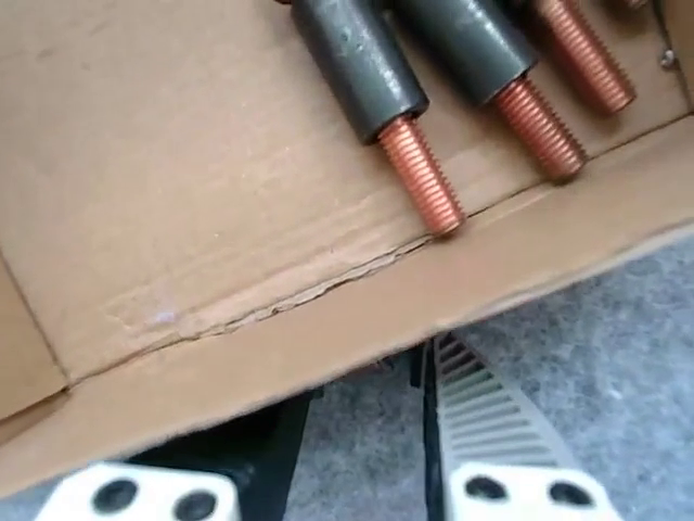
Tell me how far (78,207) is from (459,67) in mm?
98

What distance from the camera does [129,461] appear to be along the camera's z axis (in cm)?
7.7

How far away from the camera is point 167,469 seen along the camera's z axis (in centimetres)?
7.6

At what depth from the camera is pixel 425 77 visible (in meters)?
0.12

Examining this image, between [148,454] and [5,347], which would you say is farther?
[5,347]

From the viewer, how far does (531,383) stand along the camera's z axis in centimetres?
12.0

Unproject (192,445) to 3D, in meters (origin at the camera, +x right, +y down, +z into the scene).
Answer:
(-0.026, 0.031, 0.081)

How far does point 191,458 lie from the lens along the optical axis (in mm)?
79

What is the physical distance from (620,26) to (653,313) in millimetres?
69

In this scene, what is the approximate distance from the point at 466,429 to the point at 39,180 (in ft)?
0.38

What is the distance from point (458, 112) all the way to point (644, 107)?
0.143 feet

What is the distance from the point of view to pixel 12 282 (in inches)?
4.89

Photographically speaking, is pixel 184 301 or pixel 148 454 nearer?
pixel 148 454

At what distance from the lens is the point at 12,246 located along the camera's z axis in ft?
0.41

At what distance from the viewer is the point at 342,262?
119mm

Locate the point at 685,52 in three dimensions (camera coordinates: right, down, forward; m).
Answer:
(0.077, -0.048, 0.111)

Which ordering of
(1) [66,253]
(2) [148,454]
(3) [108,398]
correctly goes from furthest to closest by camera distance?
(1) [66,253]
(3) [108,398]
(2) [148,454]

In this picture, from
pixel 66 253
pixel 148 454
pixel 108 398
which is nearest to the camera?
pixel 148 454

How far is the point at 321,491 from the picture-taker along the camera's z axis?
12.3 cm

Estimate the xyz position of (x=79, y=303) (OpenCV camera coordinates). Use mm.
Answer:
(-68, 11, 125)

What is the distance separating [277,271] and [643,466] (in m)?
0.10

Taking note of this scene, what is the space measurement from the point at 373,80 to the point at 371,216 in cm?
3.1

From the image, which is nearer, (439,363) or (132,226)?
(439,363)
